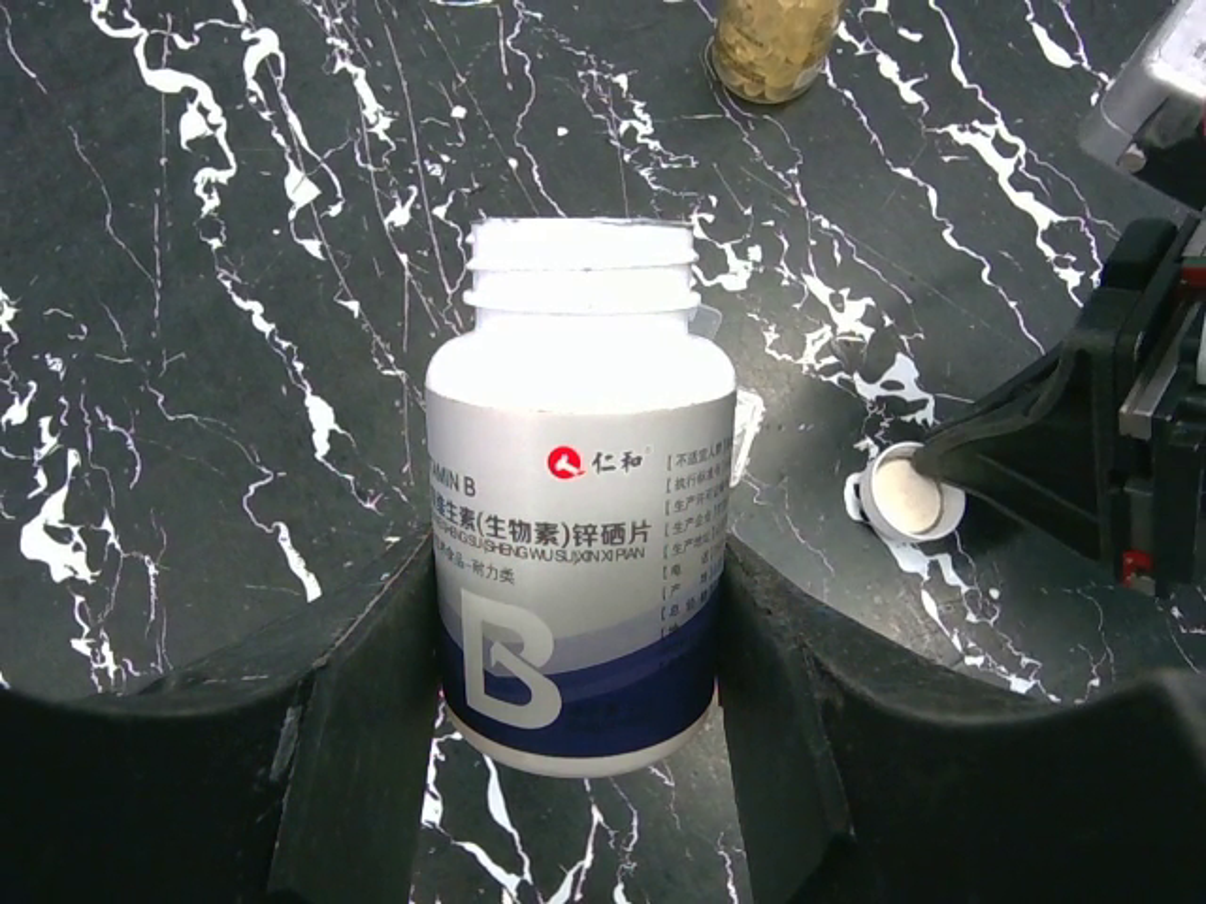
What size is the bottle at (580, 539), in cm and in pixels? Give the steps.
Actual size ~ 8.4 cm
Edges: (580, 219), (580, 776)
Size in pixels = 776 - 219 = 557 px
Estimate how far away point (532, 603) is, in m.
0.108
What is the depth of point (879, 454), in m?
0.303
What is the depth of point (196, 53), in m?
0.345
